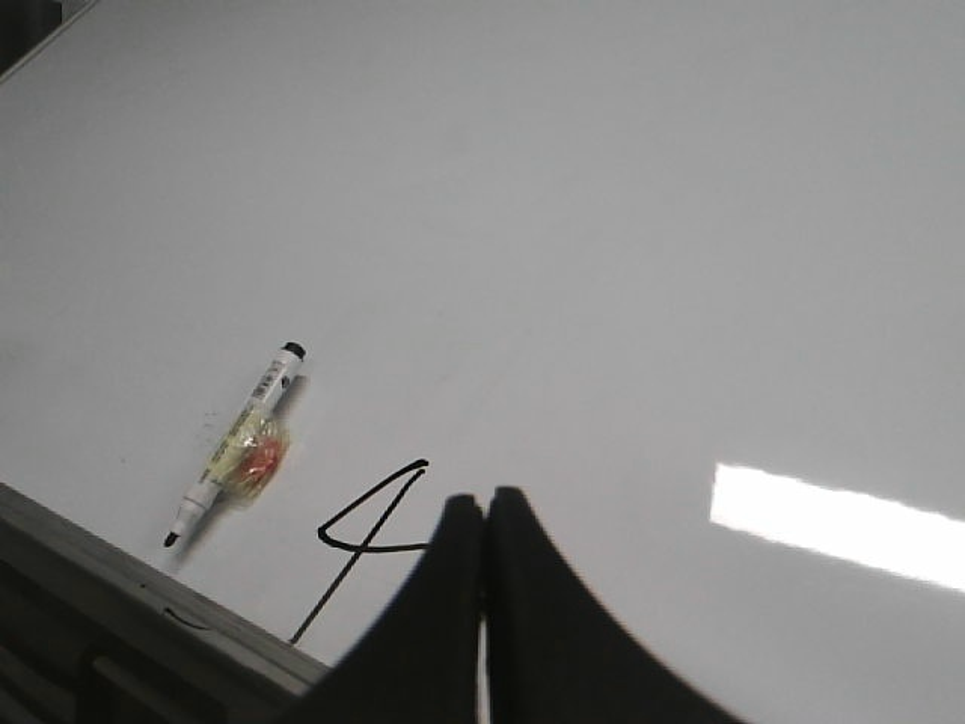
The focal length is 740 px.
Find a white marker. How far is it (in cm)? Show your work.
Location: (276, 380)
Edge pixels: (167, 547), (299, 345)
Apparent size = sqrt((299 - 167)^2 + (547 - 345)^2) = 241 px
Physical size: about 13.1 cm
Distance = focal length * physical size / apparent size = 740 * 13.1 / 241 = 40.2 cm
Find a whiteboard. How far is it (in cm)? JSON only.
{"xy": [588, 255], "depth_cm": 45.5}
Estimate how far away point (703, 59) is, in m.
0.539
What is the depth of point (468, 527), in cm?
9.9
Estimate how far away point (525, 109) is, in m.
0.563
